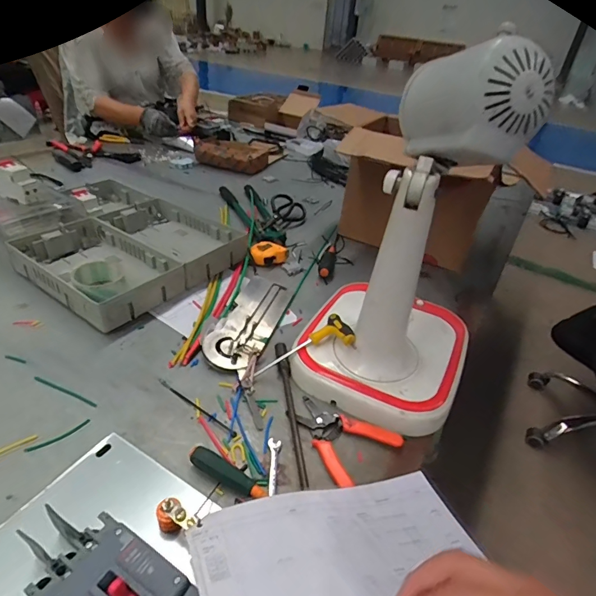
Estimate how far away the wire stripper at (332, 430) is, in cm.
53.6
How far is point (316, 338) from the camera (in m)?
0.594
